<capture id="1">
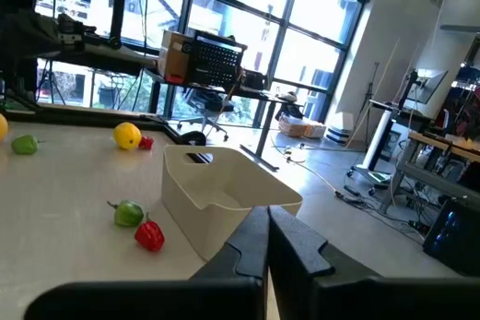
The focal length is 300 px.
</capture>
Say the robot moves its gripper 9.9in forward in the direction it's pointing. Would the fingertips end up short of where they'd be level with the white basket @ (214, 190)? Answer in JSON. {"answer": true}
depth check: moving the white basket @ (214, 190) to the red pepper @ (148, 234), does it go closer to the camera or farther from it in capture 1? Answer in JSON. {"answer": "closer"}
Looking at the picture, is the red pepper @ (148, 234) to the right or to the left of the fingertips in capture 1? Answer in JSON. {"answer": "left"}
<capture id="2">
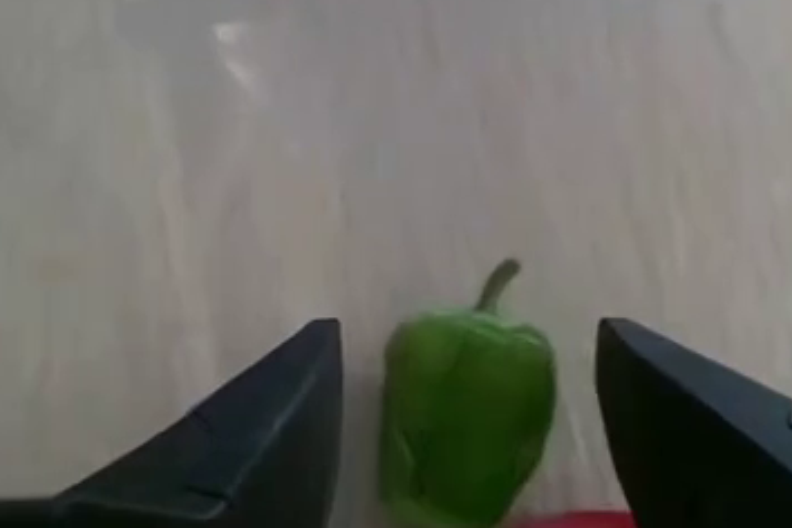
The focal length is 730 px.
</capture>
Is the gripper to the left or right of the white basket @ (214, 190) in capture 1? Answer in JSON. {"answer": "right"}
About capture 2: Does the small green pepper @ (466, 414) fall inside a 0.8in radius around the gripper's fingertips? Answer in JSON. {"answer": true}
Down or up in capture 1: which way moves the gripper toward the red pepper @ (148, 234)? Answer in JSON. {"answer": "down"}
